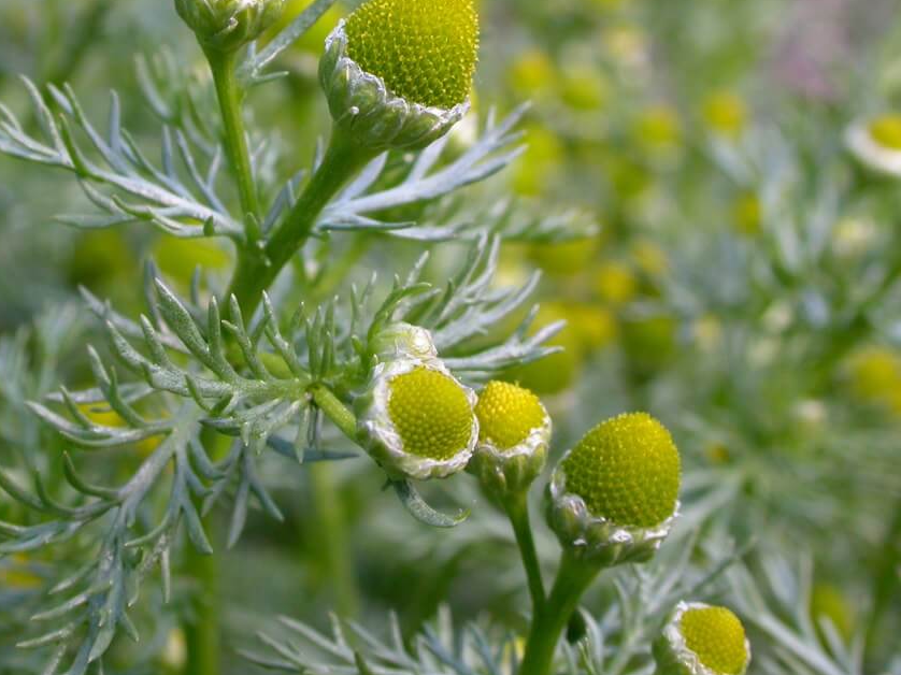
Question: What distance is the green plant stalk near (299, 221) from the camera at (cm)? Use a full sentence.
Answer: From the lens, the green plant stalk near (299, 221) is about 9.3 centimeters away.

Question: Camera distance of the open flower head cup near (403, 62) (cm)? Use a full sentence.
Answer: Relative to the camera, the open flower head cup near (403, 62) sits at a depth of 8.7 centimeters.

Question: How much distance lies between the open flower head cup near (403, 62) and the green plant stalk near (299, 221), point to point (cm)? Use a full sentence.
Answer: Measured in 3D, the distance from the open flower head cup near (403, 62) to the green plant stalk near (299, 221) is 1.1 centimeters.

